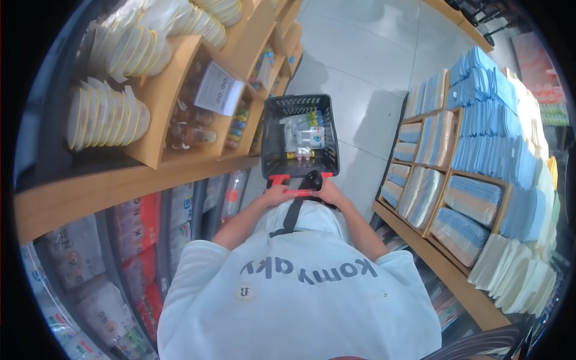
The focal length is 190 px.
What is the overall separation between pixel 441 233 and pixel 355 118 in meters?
1.13

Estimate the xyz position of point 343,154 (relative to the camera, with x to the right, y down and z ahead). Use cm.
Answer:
(38.4, -28.3, 148.4)

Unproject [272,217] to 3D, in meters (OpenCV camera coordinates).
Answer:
(-0.072, 0.085, 0.536)

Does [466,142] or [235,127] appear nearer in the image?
[466,142]

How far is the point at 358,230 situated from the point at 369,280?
0.804 feet

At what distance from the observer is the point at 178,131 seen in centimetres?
47.7

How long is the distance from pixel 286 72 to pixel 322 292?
1.51 metres

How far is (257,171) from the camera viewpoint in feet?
5.49

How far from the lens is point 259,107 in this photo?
40.27 inches

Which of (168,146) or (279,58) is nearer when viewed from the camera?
(168,146)

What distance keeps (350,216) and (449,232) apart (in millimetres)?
478

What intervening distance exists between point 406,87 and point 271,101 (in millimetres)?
1228

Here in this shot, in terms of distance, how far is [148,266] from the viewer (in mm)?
639

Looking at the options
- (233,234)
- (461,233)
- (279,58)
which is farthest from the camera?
(279,58)

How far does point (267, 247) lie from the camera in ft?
1.21

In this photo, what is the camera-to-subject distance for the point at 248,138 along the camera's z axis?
42.41 inches

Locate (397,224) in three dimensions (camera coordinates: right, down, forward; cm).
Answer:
(63.5, 22.3, 103.1)

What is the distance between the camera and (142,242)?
20.59 inches

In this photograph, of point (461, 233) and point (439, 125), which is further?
point (439, 125)

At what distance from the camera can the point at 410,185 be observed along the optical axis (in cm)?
100.9

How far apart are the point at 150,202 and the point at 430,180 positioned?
1296 mm

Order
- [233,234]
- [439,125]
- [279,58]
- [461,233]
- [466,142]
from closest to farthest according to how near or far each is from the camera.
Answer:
[233,234]
[461,233]
[466,142]
[439,125]
[279,58]

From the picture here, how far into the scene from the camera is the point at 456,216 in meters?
0.55
